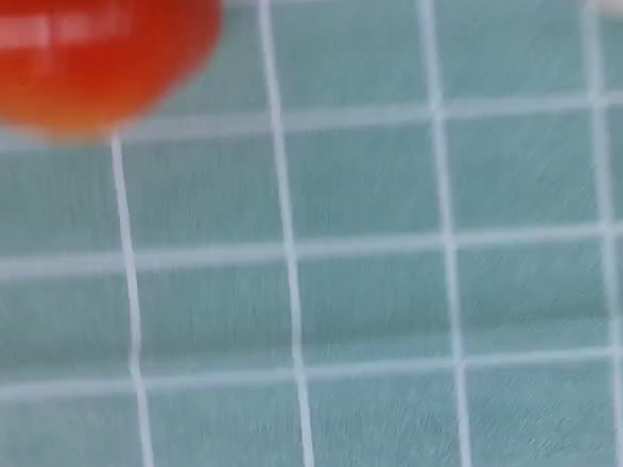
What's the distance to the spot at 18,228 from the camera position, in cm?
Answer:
about 31.2 cm
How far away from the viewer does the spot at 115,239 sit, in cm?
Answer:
about 30.7 cm
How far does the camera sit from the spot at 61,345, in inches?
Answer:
about 12.3 in
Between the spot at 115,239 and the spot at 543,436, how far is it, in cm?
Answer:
about 14.5 cm
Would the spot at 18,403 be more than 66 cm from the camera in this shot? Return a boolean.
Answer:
false
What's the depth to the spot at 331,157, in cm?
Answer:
about 29.5 cm
